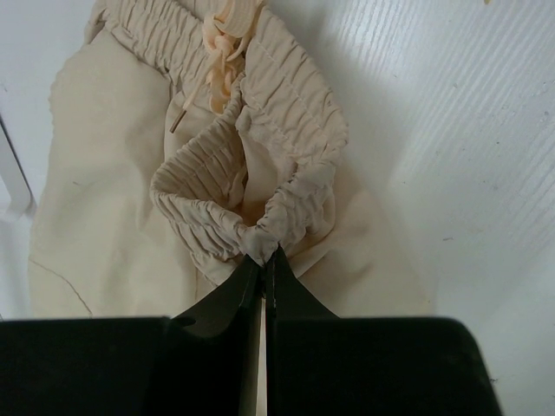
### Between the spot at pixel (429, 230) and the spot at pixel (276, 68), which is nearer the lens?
the spot at pixel (276, 68)

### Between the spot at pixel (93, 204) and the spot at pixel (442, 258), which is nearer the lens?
the spot at pixel (442, 258)

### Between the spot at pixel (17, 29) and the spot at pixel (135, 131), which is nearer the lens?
the spot at pixel (135, 131)

